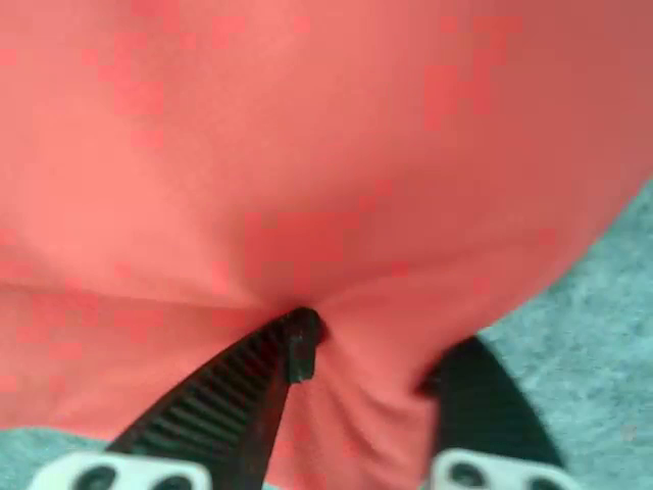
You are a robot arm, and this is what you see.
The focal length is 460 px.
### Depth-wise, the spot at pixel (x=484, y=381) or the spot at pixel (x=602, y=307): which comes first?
spot at pixel (x=484, y=381)

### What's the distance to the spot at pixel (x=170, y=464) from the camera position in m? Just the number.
0.073

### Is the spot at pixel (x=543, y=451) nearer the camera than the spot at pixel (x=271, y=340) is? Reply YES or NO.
YES

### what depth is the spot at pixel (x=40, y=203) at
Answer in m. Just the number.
0.122

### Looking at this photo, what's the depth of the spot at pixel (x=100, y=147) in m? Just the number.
0.113

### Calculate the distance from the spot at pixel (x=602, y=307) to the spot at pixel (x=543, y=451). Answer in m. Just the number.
0.063

